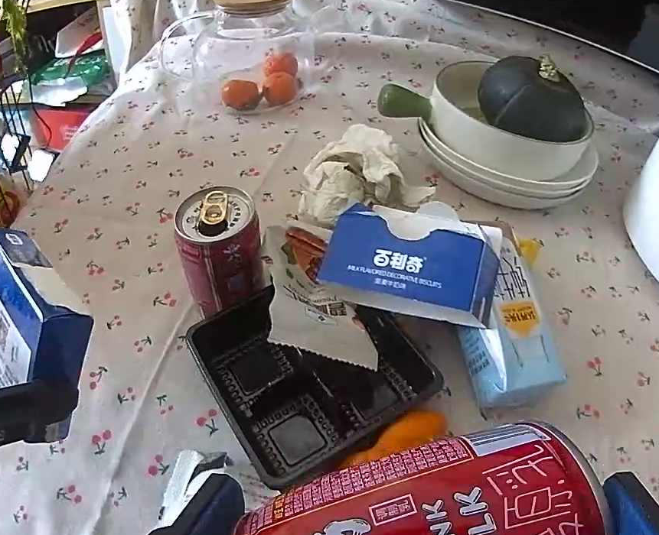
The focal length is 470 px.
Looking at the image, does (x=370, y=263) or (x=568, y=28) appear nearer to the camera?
(x=370, y=263)

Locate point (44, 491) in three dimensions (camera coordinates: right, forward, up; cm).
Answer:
(-18.8, 23.3, -12.6)

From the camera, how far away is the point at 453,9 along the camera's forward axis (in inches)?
19.47

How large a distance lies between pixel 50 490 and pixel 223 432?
12.5cm

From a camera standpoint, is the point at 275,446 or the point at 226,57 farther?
the point at 226,57

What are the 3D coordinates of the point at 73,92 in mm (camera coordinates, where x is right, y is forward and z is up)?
(-479, 736, 336)

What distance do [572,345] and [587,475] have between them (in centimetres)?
25.0

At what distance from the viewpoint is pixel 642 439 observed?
0.25 m

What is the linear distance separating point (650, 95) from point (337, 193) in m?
0.41

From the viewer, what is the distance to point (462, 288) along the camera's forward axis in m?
0.25

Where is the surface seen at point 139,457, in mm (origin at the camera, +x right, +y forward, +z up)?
(-120, 253, -108)

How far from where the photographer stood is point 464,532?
3.15 inches

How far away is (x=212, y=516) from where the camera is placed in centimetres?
9.3

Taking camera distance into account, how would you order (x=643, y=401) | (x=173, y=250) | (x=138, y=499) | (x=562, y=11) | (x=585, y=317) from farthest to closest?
(x=562, y=11)
(x=173, y=250)
(x=585, y=317)
(x=643, y=401)
(x=138, y=499)

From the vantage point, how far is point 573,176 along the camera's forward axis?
1.206ft

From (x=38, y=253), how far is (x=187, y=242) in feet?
0.28

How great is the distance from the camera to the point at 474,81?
16.62 inches

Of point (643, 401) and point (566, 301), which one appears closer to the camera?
point (643, 401)

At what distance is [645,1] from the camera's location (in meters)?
0.35

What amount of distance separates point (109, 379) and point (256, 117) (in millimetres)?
311

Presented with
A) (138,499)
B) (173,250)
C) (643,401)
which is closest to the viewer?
(138,499)

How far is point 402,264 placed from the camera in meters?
0.26

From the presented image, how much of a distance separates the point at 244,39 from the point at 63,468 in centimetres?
42.0
